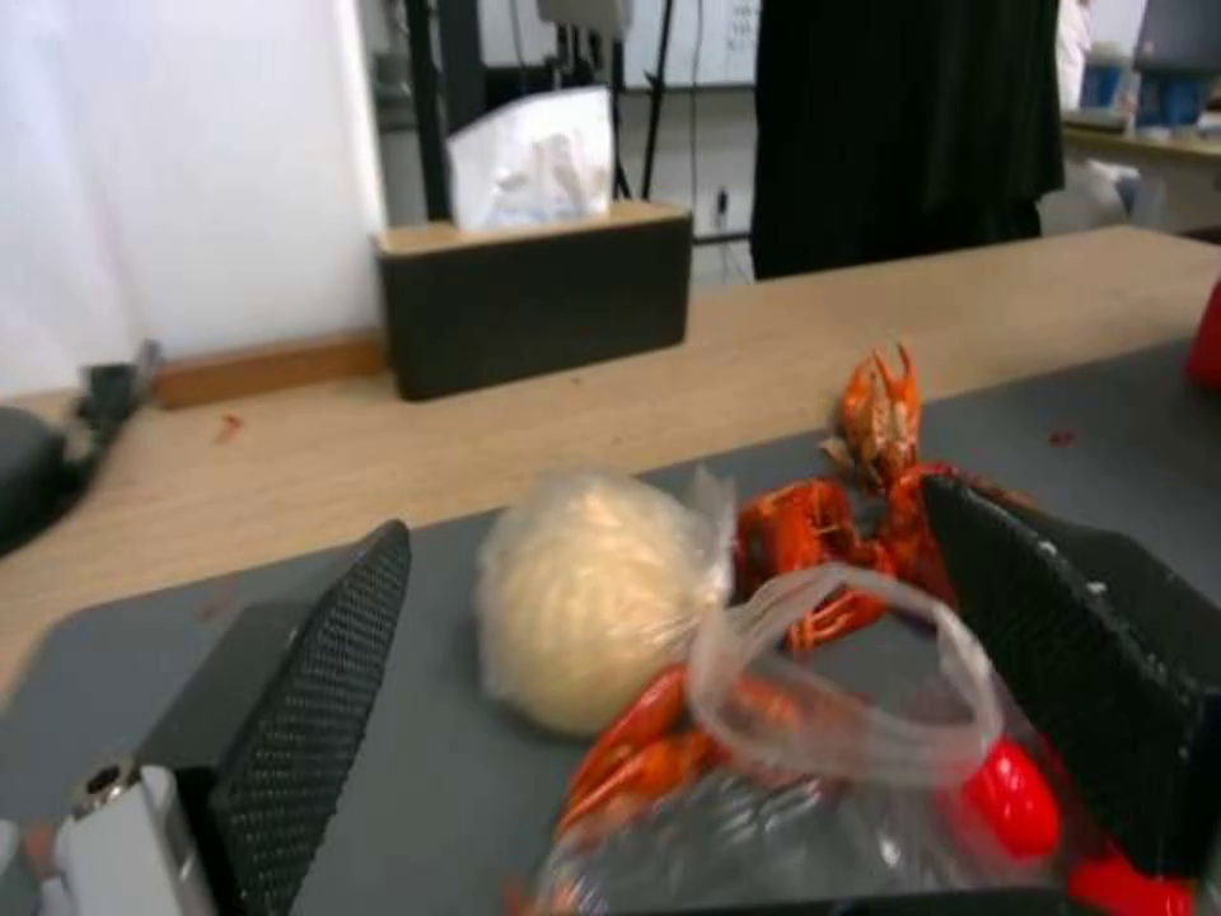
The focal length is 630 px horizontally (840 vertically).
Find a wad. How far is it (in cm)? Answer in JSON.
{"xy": [584, 612], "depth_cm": 21.5}
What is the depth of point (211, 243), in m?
0.436
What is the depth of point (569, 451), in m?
0.377
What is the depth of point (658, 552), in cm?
22.3
